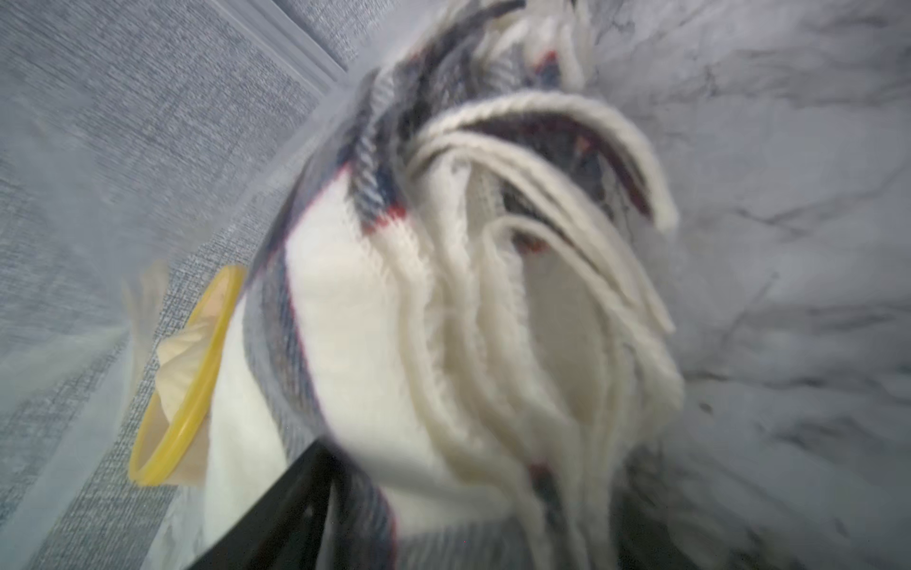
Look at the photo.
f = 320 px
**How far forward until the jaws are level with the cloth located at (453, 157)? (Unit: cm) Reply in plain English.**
Depth-wise, along the approach, the cloth lies in front of the fingers by 0.6 cm.

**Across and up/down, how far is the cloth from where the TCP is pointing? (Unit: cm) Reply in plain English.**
Pointing the fingers straight at the cloth calls for a shift of 0.1 cm to the right and 8.0 cm up.

